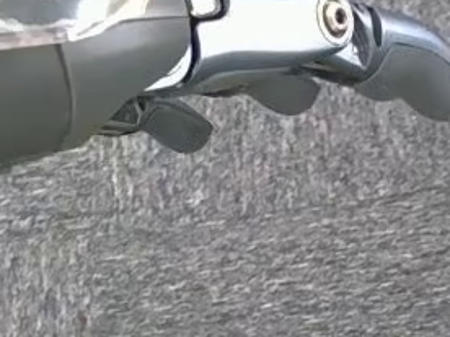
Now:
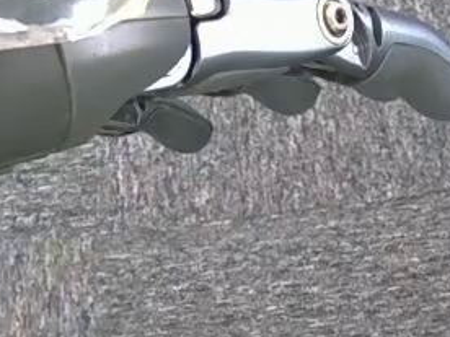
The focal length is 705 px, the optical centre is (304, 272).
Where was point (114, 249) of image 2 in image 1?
[110, 251]
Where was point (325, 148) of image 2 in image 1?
[317, 148]
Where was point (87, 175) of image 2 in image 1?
[81, 178]
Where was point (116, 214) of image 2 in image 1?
[112, 216]
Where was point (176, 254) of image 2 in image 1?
[172, 255]
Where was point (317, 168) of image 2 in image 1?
[309, 168]
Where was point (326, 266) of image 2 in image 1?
[320, 263]
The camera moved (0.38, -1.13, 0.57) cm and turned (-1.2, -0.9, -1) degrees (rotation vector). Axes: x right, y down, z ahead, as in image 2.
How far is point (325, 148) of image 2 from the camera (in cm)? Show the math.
In image 1: (317, 148)
Lens distortion: small
Corrected for the turn = (317, 148) rotated by (1.2, 0.9, 1) degrees = (330, 133)
Disparity in y = 133 - 148 = -15 px
Pixels from centre = 133 - 272 = -139 px
Depth = (focal length × move down - pixels from centre × move ahead) / disparity = (705 × (-1.13) - (-139) × 0.57) / (-15) = (-796.65 - (-79.23)) / (-15) = -717.42 / (-15) = 47.8 cm
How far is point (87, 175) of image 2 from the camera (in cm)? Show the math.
In image 1: (81, 178)
Lens distortion: small
Corrected for the turn = (81, 178) rotated by (1.2, 0.9, 1) degrees = (94, 160)
Disparity in y = 160 - 175 = -15 px
Pixels from centre = 160 - 272 = -112 px
Depth = (focal length × move down - pixels from centre × move ahead) / disparity = (705 × (-1.13) - (-112) × 0.57) / (-15) = (-796.65 - (-63.84)) / (-15) = -732.81 / (-15) = 48.9 cm
